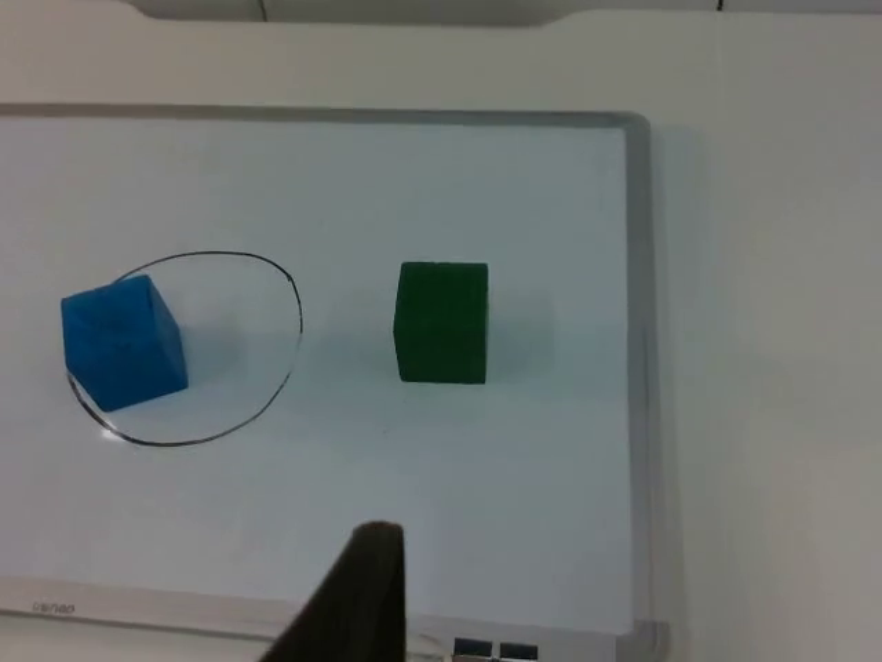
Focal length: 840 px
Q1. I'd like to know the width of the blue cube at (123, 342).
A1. Around 2.5 in, I'd say.

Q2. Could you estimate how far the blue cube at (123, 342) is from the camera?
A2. Estimated at 17.3 in.

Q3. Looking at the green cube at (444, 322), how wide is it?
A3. Looks like 1.9 in.

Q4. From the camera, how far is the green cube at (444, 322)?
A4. That's 17.0 in.

